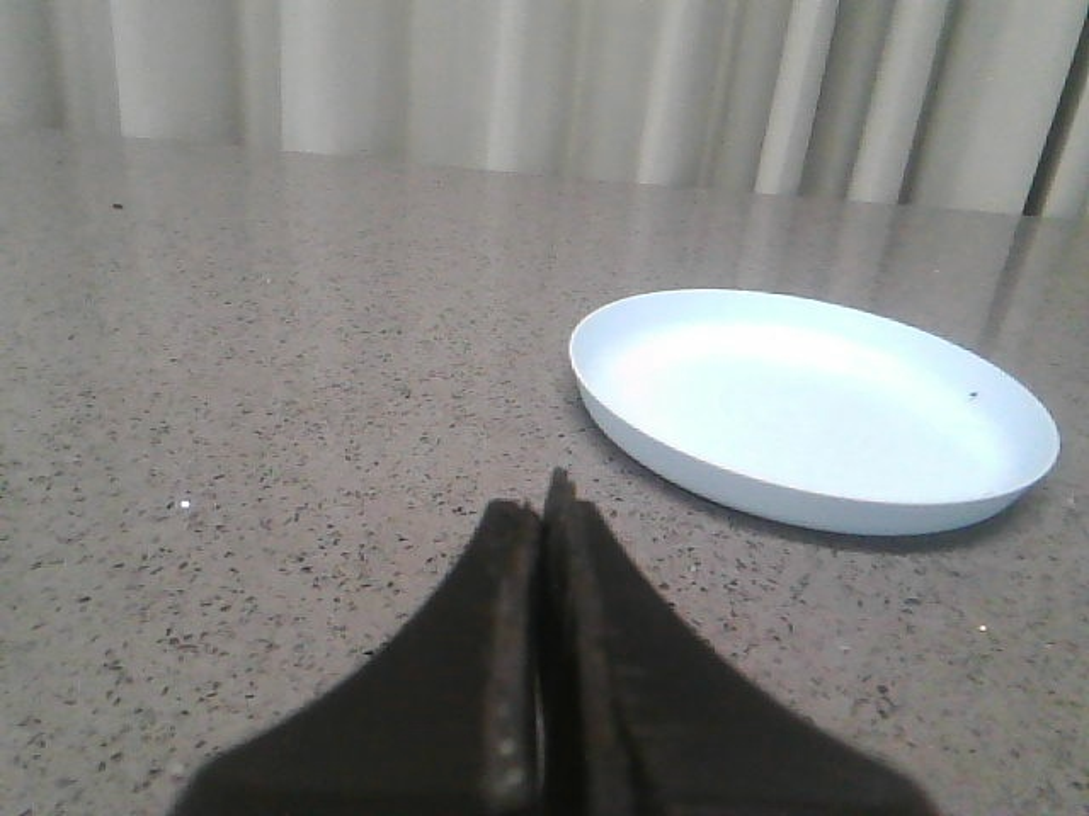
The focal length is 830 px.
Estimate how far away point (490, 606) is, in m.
0.086
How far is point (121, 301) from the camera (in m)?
0.391
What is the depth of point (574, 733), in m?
0.079
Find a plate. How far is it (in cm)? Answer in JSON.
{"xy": [809, 408], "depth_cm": 35.0}
